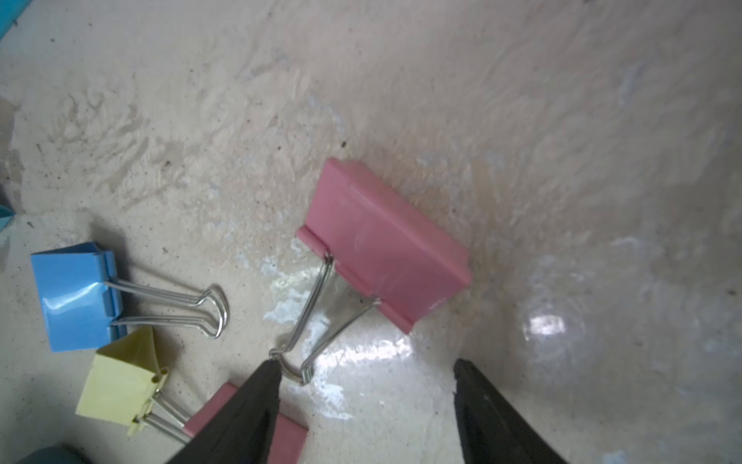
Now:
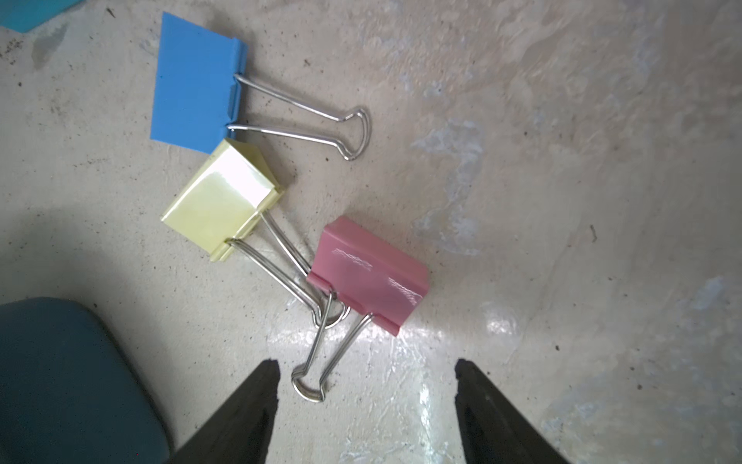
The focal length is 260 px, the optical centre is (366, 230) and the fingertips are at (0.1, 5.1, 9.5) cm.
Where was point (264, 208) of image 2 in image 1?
[152, 393]
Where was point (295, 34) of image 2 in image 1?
[150, 227]
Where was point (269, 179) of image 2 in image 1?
[149, 368]
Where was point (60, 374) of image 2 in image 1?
out of view
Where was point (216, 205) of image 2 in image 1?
[114, 397]
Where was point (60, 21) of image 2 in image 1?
[5, 234]
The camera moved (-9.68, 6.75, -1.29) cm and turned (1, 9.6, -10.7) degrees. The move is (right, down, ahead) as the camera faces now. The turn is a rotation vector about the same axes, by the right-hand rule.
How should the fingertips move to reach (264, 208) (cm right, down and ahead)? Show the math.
In image 1: (152, 393)
Lens distortion: small
Corrected for the turn = (152, 393) rotated by (-1, -9.6, 10.7) degrees = (28, 375)
Parallax in x = 28 - 264 = -236 px
Pixels from centre = 28 - 366 = -338 px
Depth = (focal length · move right - pixels from centre · move ahead) / parallax = (260 · (-9.68) - (-338) · (-1.29)) / (-236) = (-2516.8 - 436.02) / (-236) = -2952.82 / (-236) = 12.5 cm
Right of the camera = (x - centre x) · depth / focal length = (264 - 366) · 12.5 / 260 = -4.9 cm
Down from the camera = (y - centre y) · depth / focal length = (208 - 230) · 12.5 / 260 = -1.1 cm
Offset = (right, down, depth) - fingertips = (-4.9, -1.1, 12.5) - (0.1, 5.1, 9.5) = (-5.0, -6.2, 3.0) cm
Would closing now pinch that exact spot? no
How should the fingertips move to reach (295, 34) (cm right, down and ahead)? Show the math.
In image 1: (150, 227)
Lens distortion: small
Corrected for the turn = (150, 227) rotated by (-1, -9.6, 10.7) degrees = (69, 180)
Parallax in x = 69 - 295 = -226 px
Pixels from centre = 69 - 366 = -297 px
Depth = (focal length · move right - pixels from centre · move ahead) / parallax = (260 · (-9.68) - (-297) · (-1.29)) / (-226) = (-2516.8 - 383.13) / (-226) = -2899.93 / (-226) = 12.8 cm
Right of the camera ≈ -3.5 cm
Down from the camera ≈ -9.0 cm
Offset = (right, down, depth) - fingertips = (-3.5, -9.0, 12.8) - (0.1, 5.1, 9.5) = (-3.6, -14.1, 3.3) cm
Would closing now pinch that exact spot? no
